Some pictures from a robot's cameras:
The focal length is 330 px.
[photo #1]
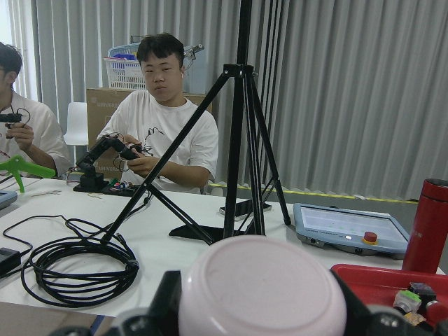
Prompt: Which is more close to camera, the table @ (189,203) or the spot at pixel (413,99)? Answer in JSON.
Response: {"value": "table @ (189,203)"}

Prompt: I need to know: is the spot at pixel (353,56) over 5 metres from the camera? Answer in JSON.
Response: {"value": false}

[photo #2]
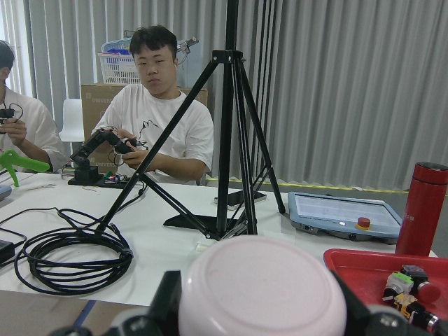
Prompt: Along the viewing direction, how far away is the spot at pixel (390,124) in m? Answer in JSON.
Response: {"value_m": 3.22}

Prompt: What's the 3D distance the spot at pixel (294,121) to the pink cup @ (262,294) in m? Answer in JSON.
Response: {"value_m": 3.30}

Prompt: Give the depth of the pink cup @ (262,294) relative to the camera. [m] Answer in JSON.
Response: {"value_m": 0.11}

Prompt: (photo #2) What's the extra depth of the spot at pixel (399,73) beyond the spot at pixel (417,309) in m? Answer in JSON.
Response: {"value_m": 2.59}

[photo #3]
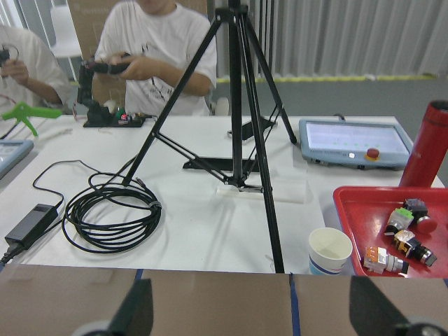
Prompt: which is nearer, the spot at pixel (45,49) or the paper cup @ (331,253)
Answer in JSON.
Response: {"value": "paper cup @ (331,253)"}

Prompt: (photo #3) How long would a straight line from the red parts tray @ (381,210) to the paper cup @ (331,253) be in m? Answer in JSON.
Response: {"value_m": 0.24}

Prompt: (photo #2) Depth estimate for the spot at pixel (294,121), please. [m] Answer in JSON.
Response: {"value_m": 3.30}

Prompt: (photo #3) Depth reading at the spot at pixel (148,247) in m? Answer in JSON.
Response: {"value_m": 0.66}

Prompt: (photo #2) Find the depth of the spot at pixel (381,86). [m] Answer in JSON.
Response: {"value_m": 3.14}

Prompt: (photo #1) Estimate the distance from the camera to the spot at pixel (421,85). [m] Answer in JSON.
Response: {"value_m": 3.10}

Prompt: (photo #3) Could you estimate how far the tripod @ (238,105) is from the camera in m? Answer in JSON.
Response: {"value_m": 0.64}

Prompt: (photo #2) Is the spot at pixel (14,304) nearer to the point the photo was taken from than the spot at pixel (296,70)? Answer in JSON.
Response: {"value": true}

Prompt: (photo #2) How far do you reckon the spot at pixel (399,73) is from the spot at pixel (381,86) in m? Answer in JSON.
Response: {"value_m": 0.20}

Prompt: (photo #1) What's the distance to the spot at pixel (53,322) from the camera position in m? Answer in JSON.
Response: {"value_m": 0.42}

